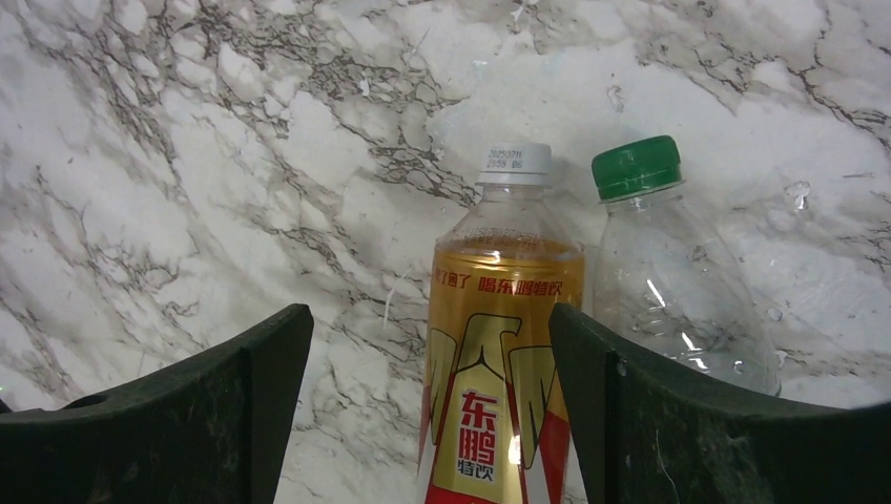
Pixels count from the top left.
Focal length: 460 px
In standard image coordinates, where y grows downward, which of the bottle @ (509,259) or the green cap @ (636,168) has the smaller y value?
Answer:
the green cap
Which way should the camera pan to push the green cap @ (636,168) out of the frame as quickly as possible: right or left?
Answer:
left
